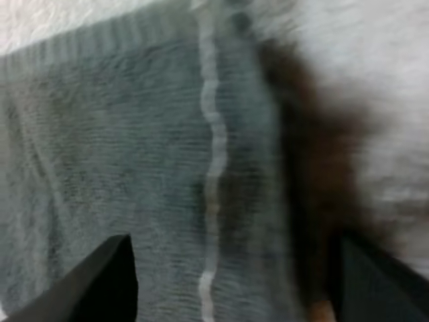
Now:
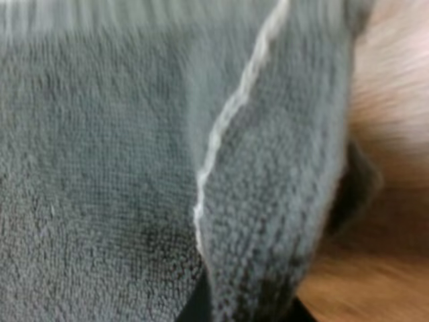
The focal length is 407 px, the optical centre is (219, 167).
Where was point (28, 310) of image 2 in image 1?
out of view
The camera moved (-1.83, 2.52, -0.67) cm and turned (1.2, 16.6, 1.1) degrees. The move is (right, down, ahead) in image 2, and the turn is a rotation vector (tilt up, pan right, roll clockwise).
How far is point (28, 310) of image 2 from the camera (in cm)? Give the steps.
In image 1: out of view, so can't triangulate
Depth by eye ≈ 19.0 cm
